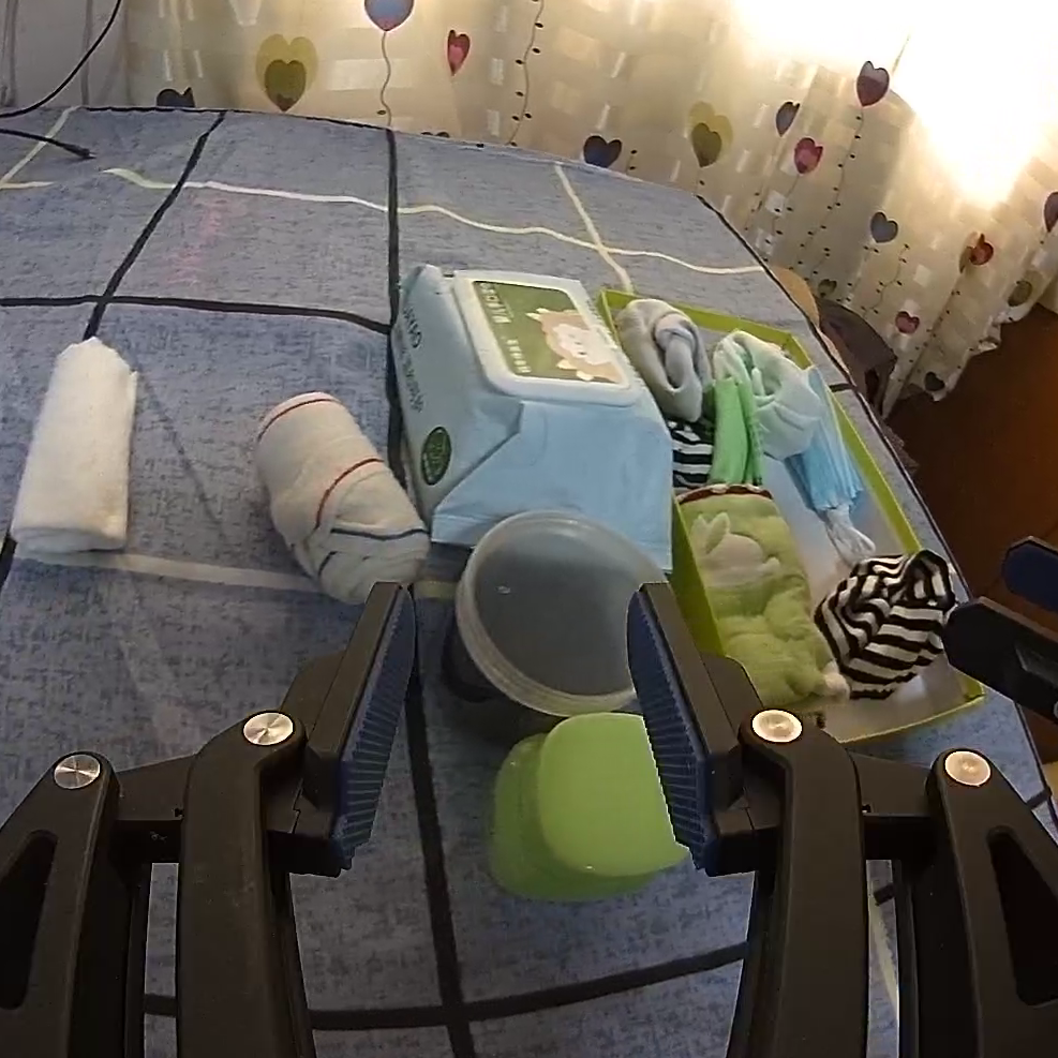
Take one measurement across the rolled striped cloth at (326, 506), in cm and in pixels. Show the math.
Actual span ≈ 4.7 cm
Endpoints: (278, 540), (386, 465)
Span in the image = √((386 − 278)² + (540 − 465)²) = 131 px
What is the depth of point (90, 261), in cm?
32.2
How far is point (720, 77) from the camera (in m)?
0.643
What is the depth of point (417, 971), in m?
0.147
